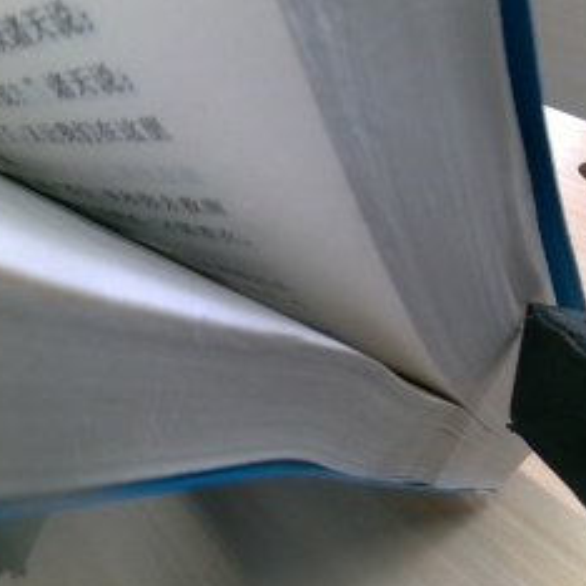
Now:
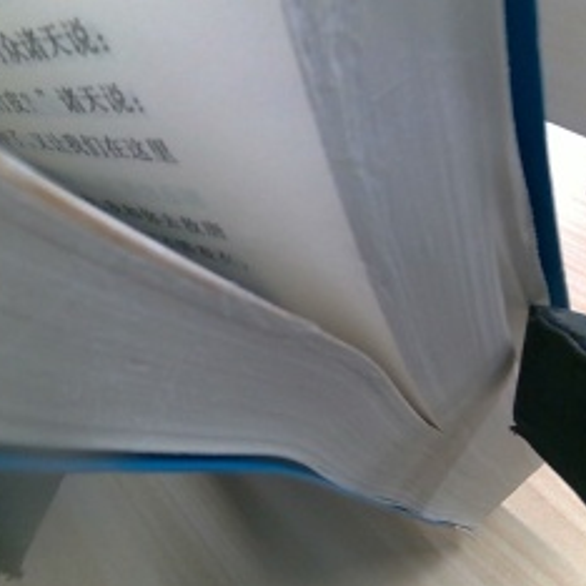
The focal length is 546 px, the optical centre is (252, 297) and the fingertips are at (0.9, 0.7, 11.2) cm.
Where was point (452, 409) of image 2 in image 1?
[468, 374]
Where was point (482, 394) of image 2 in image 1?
[495, 357]
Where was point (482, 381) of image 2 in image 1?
[495, 346]
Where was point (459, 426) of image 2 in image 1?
[474, 390]
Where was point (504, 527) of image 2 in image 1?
[518, 491]
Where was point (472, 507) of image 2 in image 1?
[492, 470]
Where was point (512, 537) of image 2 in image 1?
[518, 506]
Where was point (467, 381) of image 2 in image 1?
[481, 346]
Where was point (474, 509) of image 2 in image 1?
[495, 472]
